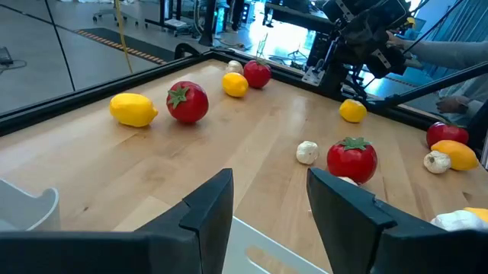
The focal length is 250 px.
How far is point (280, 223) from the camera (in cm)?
28.8
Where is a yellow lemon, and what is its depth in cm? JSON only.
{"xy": [133, 110], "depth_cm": 35.7}
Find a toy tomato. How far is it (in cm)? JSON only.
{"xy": [351, 155], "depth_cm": 34.6}
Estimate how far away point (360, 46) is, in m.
0.474
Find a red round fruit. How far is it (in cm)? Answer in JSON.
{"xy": [187, 100], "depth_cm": 38.3}
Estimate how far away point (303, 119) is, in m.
0.537
